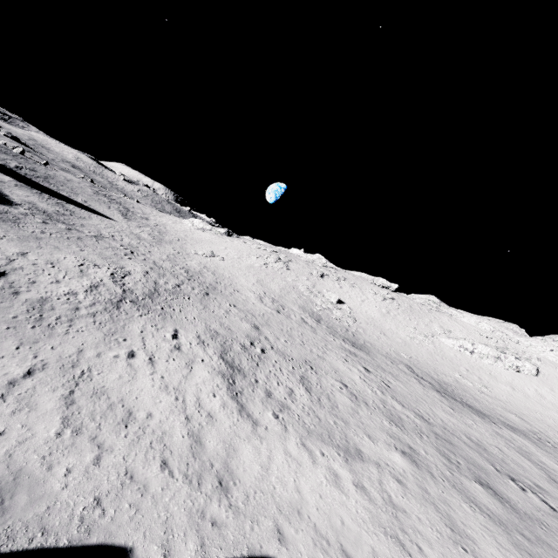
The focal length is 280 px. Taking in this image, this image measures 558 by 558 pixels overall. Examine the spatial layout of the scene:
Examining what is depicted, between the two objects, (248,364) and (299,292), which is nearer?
(248,364)

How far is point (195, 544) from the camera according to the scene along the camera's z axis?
720 cm

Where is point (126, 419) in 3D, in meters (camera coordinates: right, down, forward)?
(-5.53, 5.11, 10.13)

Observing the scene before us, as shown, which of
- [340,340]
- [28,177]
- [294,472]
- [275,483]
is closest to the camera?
[275,483]

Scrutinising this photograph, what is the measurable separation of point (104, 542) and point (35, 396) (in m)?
5.60

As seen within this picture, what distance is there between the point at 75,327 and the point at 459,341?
155 ft

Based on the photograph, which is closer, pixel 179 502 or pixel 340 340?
pixel 179 502

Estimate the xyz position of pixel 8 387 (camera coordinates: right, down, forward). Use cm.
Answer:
(-907, 364, 935)

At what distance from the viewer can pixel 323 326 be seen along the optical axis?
3356 centimetres

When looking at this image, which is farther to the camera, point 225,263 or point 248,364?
point 225,263

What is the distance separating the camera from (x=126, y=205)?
60.6 m

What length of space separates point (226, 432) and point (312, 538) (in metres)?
4.64

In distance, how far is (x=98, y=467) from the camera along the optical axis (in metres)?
8.10

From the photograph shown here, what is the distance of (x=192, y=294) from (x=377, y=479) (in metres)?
19.3

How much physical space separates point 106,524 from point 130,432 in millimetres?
3042

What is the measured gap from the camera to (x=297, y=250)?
72.4 meters

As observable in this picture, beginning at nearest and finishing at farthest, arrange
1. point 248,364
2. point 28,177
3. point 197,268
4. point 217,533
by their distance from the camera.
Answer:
point 217,533 → point 248,364 → point 197,268 → point 28,177

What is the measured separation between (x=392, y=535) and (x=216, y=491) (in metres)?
6.11

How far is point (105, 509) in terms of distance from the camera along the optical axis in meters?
7.18

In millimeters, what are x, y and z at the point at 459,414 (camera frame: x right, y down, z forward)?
(14479, 10903, 22438)

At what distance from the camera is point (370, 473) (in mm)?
11844

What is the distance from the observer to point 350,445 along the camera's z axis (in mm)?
13242

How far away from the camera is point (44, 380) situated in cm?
1025
